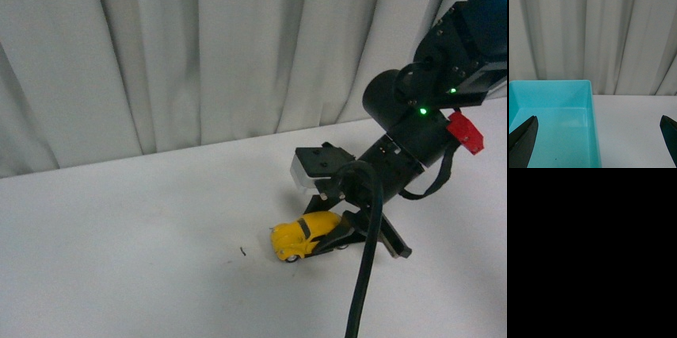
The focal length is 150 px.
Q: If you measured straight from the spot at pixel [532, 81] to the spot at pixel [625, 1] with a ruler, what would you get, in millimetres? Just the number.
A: 342
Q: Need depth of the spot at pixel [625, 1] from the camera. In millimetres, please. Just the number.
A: 416
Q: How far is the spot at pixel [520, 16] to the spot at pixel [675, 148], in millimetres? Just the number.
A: 450
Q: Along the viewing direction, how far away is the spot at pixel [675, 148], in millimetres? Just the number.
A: 89
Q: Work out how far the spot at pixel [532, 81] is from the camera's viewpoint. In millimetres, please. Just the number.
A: 441
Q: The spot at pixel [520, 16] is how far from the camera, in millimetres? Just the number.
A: 398
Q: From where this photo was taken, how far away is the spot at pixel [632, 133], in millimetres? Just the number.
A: 426
